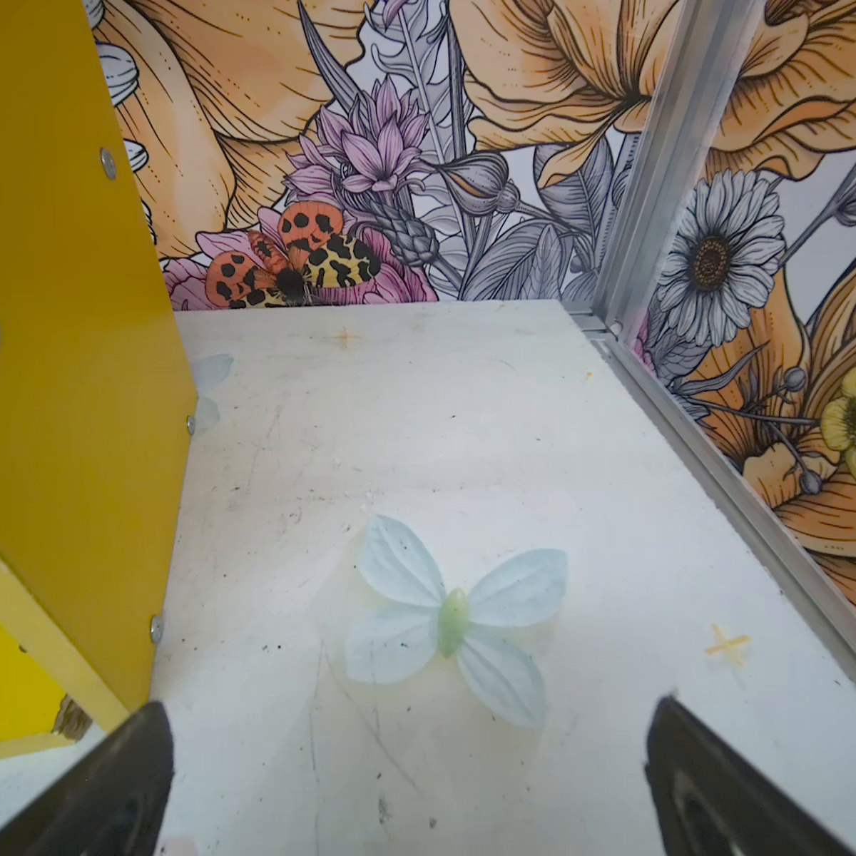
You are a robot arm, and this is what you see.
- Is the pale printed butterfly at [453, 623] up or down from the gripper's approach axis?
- Move down.
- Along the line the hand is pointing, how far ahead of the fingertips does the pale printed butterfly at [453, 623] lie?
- The pale printed butterfly at [453, 623]: 10.0 cm.
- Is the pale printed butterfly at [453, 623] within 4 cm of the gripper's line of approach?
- nope
